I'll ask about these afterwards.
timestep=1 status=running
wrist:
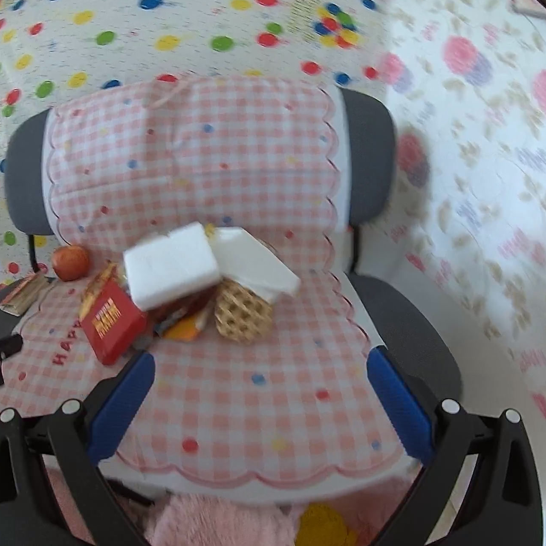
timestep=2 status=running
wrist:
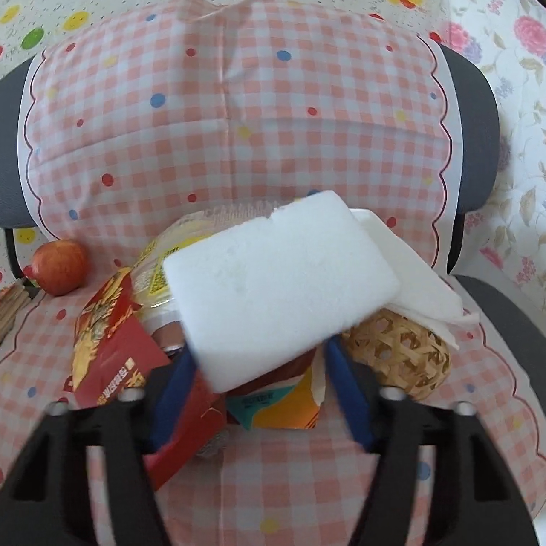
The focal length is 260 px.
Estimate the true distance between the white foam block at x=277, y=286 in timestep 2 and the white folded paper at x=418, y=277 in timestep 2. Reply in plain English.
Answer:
The vector from the white foam block at x=277, y=286 in timestep 2 to the white folded paper at x=418, y=277 in timestep 2 has a length of 113 millimetres.
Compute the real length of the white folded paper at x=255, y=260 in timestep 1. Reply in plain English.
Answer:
Measured along its longest side, the white folded paper at x=255, y=260 in timestep 1 is about 121 millimetres.
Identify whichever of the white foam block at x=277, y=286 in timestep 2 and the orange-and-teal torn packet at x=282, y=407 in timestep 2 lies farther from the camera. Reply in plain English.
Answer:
Seen from the camera, of the white foam block at x=277, y=286 in timestep 2 and the orange-and-teal torn packet at x=282, y=407 in timestep 2 the further one is the orange-and-teal torn packet.
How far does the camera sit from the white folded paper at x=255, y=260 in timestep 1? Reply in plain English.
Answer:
Looking through the camera, the white folded paper at x=255, y=260 in timestep 1 is about 343 millimetres away.
